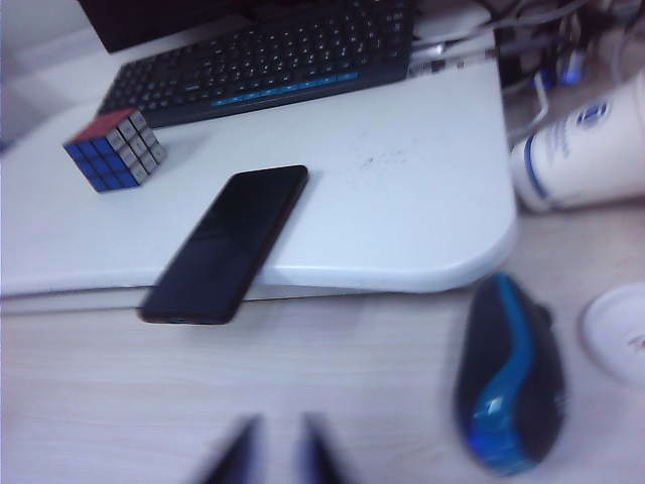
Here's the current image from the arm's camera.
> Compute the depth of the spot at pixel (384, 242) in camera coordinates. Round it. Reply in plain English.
The spot at pixel (384, 242) is at a depth of 28 cm.
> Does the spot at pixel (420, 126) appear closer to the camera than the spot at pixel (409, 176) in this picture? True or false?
False.
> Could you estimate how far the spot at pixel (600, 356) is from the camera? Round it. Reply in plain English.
The spot at pixel (600, 356) is at a depth of 24 cm.
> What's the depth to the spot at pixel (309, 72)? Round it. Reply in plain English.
The spot at pixel (309, 72) has a depth from the camera of 49 cm.
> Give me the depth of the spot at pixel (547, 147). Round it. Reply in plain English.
The spot at pixel (547, 147) lies at roughly 29 cm from the camera.
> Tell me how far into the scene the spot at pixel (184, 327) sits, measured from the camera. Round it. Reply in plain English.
In camera coordinates, the spot at pixel (184, 327) has a depth of 36 cm.
